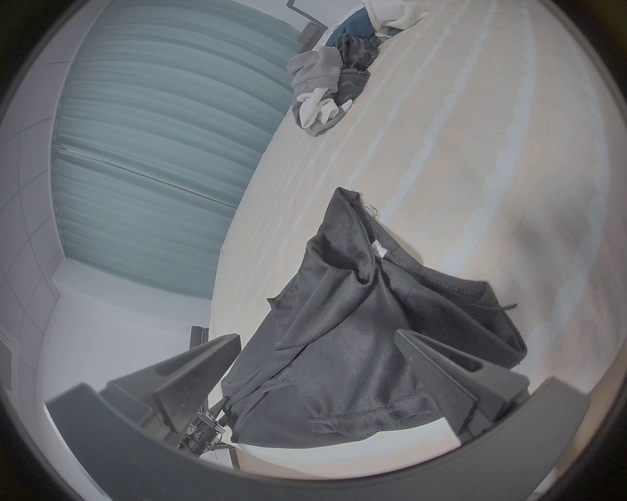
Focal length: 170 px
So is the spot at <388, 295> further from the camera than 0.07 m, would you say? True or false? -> True.
